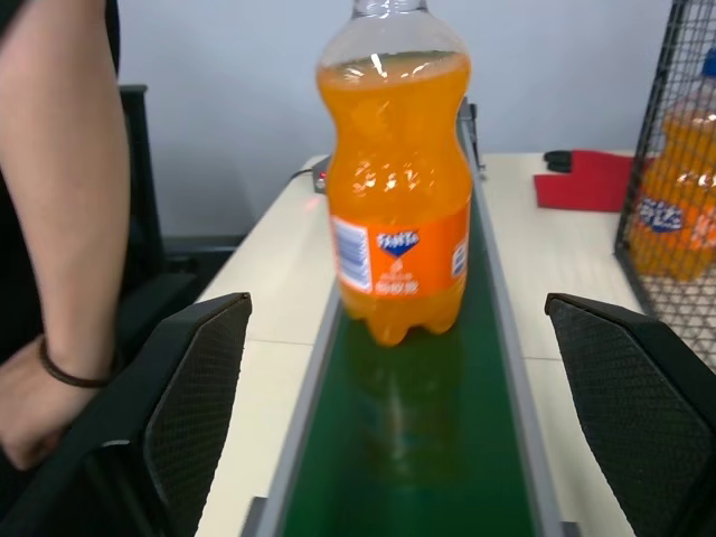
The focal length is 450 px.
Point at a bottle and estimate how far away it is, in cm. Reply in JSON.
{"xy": [394, 72], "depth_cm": 15.6}
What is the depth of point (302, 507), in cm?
14.1
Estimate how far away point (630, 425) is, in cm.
7.1
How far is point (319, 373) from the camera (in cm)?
19.3
